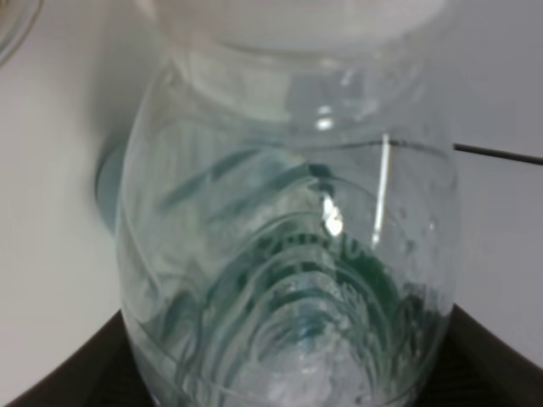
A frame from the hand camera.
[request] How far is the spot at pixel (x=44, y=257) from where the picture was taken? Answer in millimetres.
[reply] Somewhere near 227 millimetres.
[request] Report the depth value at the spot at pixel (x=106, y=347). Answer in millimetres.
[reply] Maybe 99 millimetres.
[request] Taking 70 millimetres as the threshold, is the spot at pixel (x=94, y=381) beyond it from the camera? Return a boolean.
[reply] true
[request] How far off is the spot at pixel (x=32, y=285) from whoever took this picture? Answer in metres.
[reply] The depth is 0.223 metres.
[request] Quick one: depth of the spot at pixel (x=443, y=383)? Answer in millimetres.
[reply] I'd estimate 115 millimetres.
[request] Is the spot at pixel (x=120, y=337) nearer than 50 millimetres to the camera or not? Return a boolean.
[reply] false
